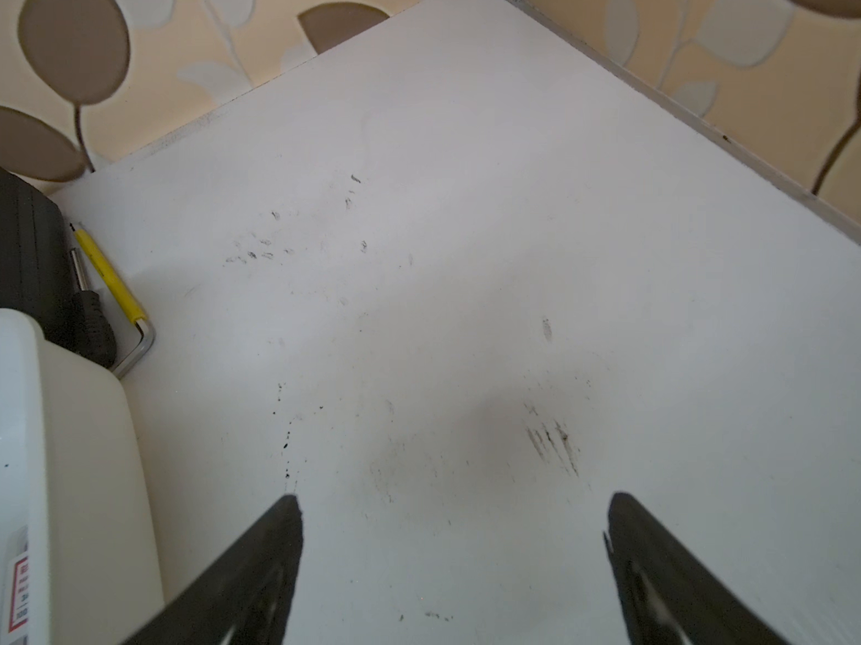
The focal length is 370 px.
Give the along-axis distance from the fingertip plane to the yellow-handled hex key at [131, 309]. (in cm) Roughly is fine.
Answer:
18 cm
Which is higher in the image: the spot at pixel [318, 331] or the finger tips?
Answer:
the spot at pixel [318, 331]
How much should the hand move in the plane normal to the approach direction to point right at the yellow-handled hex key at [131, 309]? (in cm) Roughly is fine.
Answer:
left 24 cm, then down 4 cm
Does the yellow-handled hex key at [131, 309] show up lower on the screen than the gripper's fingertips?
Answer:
no
